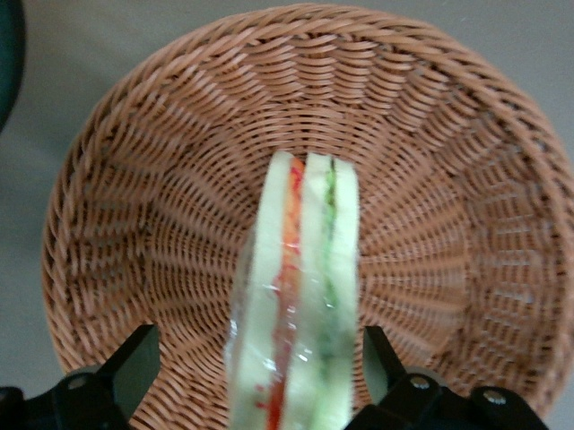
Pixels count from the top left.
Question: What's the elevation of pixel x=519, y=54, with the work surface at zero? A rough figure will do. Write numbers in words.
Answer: Zero centimetres.

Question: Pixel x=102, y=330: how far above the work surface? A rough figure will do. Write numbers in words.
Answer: Four centimetres.

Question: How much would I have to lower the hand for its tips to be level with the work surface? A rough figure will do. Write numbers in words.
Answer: Eight centimetres.

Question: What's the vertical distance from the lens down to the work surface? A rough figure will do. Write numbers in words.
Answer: Twenty-three centimetres.

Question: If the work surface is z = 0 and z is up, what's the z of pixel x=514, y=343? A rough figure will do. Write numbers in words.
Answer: Four centimetres.

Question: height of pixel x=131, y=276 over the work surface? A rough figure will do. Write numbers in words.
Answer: Two centimetres.

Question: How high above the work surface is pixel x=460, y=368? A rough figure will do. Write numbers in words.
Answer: Two centimetres.

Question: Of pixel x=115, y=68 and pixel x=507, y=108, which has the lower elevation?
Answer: Pixel x=115, y=68.

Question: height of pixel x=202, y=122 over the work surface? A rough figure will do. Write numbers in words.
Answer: Two centimetres.

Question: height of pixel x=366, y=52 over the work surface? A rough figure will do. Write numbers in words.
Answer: Five centimetres.

